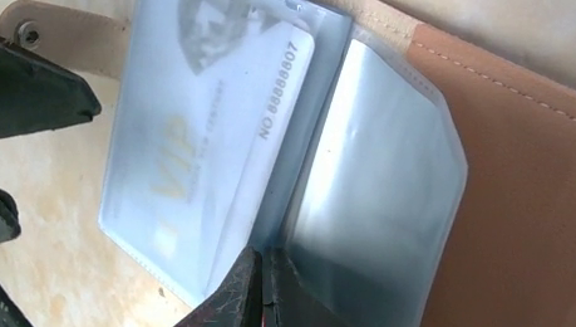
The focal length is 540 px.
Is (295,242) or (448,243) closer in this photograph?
(448,243)

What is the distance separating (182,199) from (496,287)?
8.8 centimetres

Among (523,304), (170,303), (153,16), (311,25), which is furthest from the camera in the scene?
(170,303)

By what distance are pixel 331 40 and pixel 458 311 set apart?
0.212 ft

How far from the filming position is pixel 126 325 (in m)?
0.22

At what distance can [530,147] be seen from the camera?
0.10 m

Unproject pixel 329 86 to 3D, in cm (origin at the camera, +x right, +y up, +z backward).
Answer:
(1.0, 1.8, -12.7)

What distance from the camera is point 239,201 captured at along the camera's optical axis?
143 millimetres

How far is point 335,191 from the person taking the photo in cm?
12.7

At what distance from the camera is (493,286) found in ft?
0.35

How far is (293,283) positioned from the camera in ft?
0.37

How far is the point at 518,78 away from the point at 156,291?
6.02 inches

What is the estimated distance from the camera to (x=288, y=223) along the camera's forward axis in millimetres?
141

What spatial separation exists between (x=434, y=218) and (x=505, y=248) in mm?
14

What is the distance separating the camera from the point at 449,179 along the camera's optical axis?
10.7 centimetres

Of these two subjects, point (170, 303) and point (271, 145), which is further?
point (170, 303)

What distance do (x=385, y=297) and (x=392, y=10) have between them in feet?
0.20

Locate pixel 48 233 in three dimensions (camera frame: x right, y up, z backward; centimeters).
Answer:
(-12.1, -3.5, -27.0)

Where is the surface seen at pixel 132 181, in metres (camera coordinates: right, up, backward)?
(-0.048, -0.006, -0.167)

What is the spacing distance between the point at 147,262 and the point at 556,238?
12.0 centimetres

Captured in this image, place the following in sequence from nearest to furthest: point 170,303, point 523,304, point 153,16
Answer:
1. point 523,304
2. point 153,16
3. point 170,303

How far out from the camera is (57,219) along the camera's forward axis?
0.26m

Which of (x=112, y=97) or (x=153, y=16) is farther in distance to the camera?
(x=112, y=97)
